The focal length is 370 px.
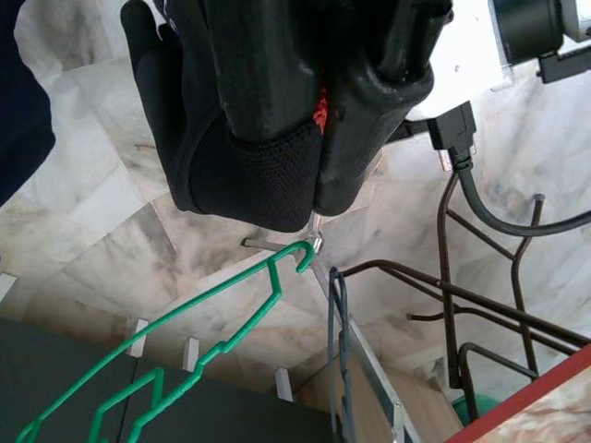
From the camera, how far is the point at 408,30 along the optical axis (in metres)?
0.07

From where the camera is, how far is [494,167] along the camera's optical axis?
1158 millimetres

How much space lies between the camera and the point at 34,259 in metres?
1.04

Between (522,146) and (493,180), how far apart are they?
0.13 meters

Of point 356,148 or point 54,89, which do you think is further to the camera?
point 54,89

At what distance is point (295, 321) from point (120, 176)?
0.78 m

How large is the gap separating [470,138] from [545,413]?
0.54 meters

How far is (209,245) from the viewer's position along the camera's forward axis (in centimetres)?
111.7

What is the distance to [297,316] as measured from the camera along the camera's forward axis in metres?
1.35

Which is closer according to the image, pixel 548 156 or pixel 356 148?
pixel 356 148

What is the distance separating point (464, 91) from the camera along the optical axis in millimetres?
171

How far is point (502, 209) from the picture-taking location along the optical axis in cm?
126.7

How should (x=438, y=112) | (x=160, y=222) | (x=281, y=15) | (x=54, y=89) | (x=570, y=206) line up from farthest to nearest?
(x=570, y=206), (x=160, y=222), (x=54, y=89), (x=438, y=112), (x=281, y=15)

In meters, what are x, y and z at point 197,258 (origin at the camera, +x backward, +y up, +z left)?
(-1.137, -0.103, 0.314)

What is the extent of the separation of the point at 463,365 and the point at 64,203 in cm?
107.1

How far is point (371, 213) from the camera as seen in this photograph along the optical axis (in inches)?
45.84

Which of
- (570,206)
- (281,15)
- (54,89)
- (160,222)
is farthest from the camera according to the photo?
(570,206)

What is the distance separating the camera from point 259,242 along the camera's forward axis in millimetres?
1069

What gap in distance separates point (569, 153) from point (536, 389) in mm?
974

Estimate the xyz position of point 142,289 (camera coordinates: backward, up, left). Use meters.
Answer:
(-1.161, -0.202, 0.496)

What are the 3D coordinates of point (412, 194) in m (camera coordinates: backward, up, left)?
(-1.154, 0.098, -0.355)

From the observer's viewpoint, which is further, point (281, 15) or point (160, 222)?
point (160, 222)

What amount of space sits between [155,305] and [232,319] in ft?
0.87
